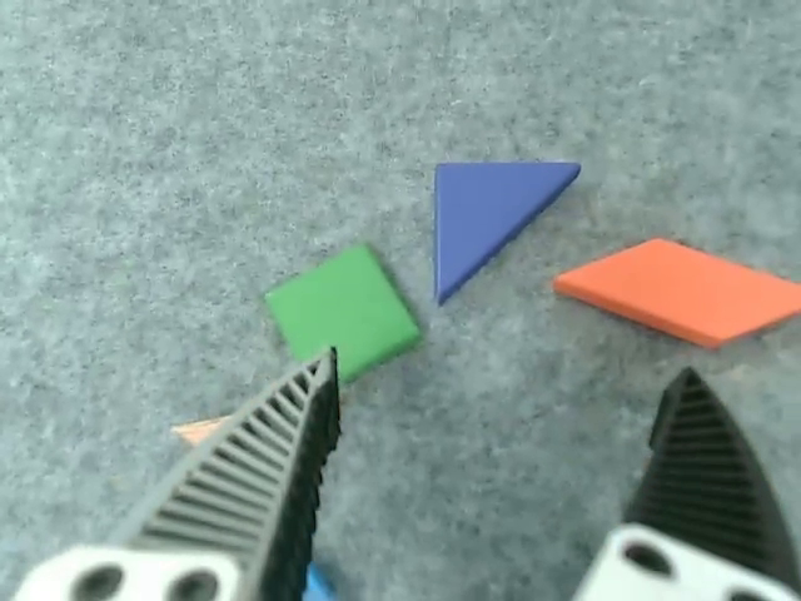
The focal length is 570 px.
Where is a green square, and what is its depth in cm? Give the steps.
Pixel: (341, 309)
Endpoints: (289, 347), (396, 287)
Apparent size = sqrt((396 - 289)^2 + (347 - 287)^2) = 123 px
Actual size ≈ 3.4 cm
Distance from the camera = focal length * actual size / apparent size = 570 * 3.4 / 123 = 15.8 cm
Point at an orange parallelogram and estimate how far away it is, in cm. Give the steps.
Pixel: (682, 291)
Endpoints: (590, 262), (775, 322)
Apparent size = sqrt((775 - 590)^2 + (322 - 262)^2) = 194 px
Actual size ≈ 5.1 cm
Distance from the camera = focal length * actual size / apparent size = 570 * 5.1 / 194 = 15.0 cm
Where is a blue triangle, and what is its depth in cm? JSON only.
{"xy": [488, 213], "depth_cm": 16.7}
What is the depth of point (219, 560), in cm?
7.1
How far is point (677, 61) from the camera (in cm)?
19.2
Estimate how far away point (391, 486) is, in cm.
14.9
